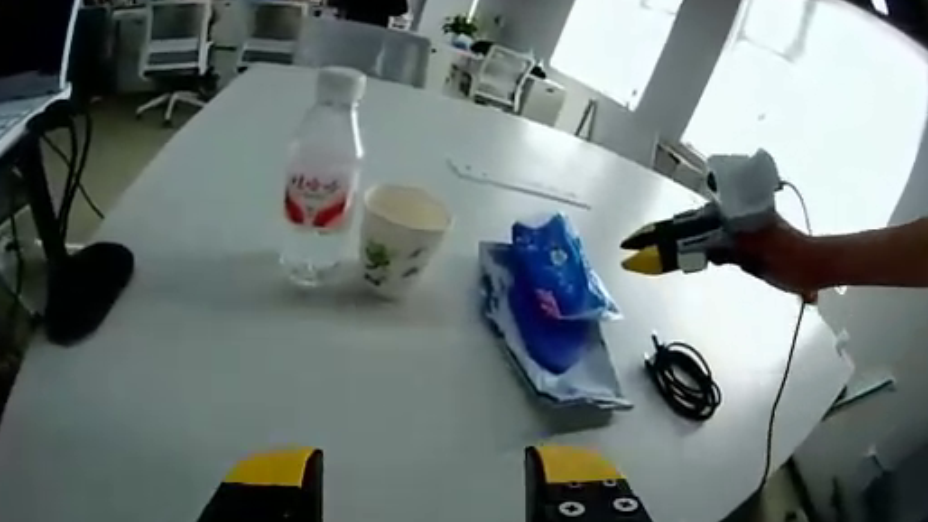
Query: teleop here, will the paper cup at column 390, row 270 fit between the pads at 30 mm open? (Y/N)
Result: N
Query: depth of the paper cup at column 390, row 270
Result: 304 mm
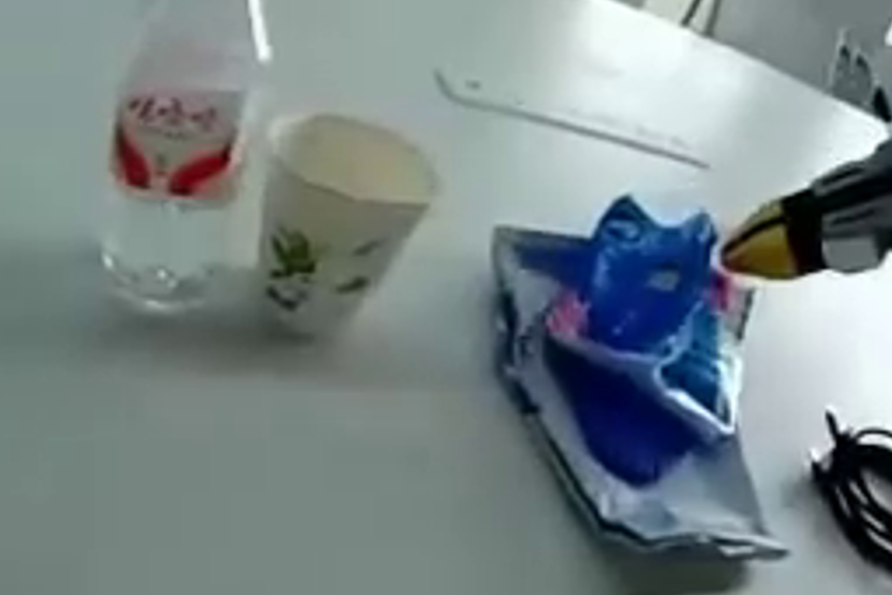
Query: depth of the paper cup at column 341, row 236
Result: 286 mm
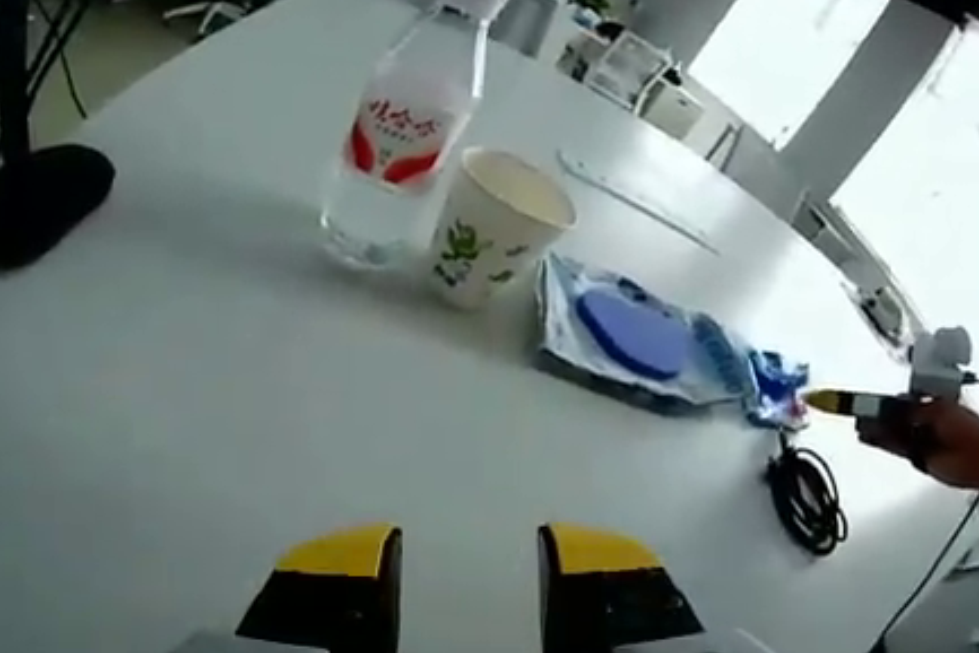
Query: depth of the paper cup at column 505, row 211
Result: 236 mm
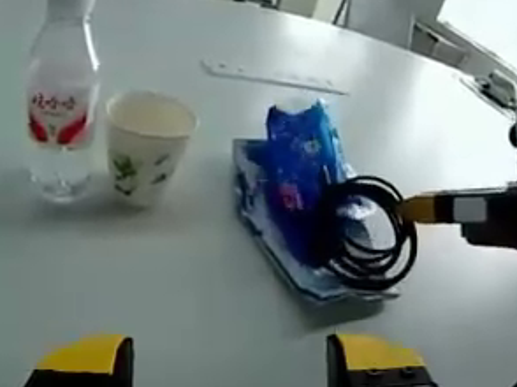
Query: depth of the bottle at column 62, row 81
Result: 222 mm
